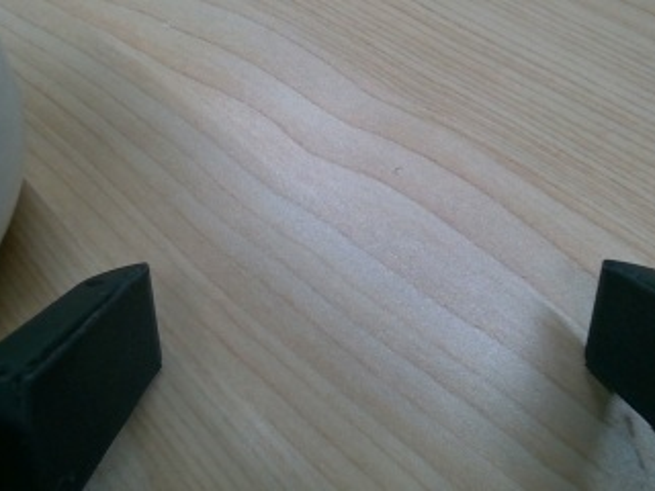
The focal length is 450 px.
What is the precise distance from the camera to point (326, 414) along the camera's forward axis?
0.304ft

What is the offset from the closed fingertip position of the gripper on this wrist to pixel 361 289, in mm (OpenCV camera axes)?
(-2, 4, -8)

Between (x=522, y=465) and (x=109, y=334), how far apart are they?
8.1cm

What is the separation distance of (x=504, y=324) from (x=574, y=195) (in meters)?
0.04

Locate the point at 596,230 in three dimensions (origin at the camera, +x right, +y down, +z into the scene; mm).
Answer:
(68, -4, 110)

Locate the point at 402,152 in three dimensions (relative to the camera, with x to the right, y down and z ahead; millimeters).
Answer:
(20, -25, 121)

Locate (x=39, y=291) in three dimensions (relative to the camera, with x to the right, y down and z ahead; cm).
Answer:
(-6.8, 1.1, 10.5)

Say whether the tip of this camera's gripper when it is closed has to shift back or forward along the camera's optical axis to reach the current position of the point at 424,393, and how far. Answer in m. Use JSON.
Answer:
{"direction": "back", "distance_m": 0.019}

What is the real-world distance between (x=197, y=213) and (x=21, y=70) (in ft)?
0.26

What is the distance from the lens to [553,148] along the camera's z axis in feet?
0.40

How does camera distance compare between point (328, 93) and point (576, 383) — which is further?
point (328, 93)

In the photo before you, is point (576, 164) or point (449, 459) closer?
point (449, 459)

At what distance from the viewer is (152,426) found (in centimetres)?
9.2

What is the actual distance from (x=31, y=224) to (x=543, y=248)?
128 mm

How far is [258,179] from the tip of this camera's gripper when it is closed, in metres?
0.04

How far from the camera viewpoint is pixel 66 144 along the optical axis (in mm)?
124

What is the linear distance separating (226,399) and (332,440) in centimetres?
2.4

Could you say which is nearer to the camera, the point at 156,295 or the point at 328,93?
the point at 156,295

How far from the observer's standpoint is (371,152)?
0.12 m

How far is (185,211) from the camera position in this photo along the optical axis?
0.11m

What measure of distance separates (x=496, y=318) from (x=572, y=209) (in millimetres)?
37

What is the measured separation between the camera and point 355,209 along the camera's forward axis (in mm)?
113

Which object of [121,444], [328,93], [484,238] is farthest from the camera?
[328,93]

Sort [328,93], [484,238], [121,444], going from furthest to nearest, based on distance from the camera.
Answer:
1. [328,93]
2. [484,238]
3. [121,444]

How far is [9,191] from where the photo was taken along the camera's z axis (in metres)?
0.09

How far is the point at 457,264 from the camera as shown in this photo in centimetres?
10.7

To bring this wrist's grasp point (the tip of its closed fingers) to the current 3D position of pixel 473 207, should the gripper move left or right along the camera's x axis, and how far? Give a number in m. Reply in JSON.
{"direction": "right", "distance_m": 0.027}
